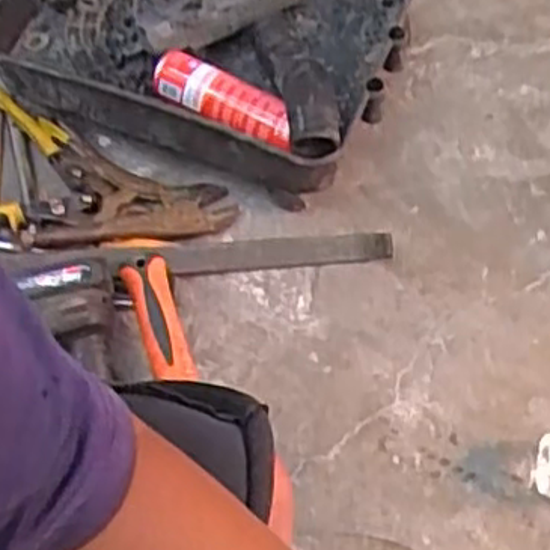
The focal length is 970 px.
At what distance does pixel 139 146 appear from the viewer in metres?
1.028

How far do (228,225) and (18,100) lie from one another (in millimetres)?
251

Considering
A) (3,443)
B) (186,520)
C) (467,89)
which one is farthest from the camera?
(467,89)

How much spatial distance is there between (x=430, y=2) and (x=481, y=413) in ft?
1.684

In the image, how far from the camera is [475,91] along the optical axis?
3.559 feet

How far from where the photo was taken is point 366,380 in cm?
93.6

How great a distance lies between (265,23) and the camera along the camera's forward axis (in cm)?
101.9

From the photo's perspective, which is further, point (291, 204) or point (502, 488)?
point (291, 204)

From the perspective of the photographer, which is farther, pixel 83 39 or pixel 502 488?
pixel 83 39

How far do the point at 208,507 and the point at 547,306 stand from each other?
2.179ft

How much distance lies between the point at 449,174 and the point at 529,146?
100mm

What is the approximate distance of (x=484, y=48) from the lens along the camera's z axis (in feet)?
3.614

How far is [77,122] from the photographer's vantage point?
1035mm

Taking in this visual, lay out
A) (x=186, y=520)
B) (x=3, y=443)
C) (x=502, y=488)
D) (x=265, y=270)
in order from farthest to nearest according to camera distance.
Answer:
(x=265, y=270), (x=502, y=488), (x=186, y=520), (x=3, y=443)

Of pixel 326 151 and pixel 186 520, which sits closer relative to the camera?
pixel 186 520

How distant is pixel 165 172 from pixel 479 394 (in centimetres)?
40.2

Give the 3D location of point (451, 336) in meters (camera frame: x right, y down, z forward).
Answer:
(0.173, 0.061, 0.940)

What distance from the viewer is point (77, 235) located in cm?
96.6

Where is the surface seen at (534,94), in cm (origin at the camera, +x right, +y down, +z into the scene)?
(29.0, -20.2, 107.7)

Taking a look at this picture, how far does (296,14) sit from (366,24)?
76mm

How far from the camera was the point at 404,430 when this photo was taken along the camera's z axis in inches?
35.84

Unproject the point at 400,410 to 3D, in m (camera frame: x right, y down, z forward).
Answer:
(0.120, 0.131, 0.921)

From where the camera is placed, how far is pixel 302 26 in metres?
1.051
